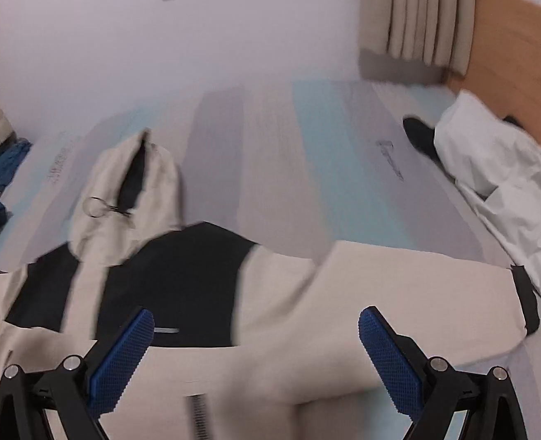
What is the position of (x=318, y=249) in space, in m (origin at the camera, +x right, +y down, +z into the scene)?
(0.069, 0.042, 0.359)

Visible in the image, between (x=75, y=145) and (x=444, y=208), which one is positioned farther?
(x=75, y=145)

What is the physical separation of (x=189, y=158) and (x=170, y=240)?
265mm

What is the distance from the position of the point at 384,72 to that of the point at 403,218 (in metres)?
0.74

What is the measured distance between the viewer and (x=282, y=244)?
0.37 metres

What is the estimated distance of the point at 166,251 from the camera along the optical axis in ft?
1.09

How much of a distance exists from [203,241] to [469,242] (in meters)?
0.45

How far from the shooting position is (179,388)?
210 millimetres

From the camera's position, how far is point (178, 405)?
19.6cm

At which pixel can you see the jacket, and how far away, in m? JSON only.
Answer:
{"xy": [281, 301], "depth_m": 0.281}

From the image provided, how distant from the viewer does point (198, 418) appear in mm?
187

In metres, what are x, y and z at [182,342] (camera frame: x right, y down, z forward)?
(-0.100, 0.138, 0.250)

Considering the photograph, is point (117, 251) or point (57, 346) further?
point (117, 251)

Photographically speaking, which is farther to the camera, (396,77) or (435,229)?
(396,77)

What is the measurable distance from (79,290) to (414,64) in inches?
49.16

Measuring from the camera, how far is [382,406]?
18.9 centimetres

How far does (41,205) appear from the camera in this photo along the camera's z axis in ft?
1.62

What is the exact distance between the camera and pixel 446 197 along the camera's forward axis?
1.402 feet
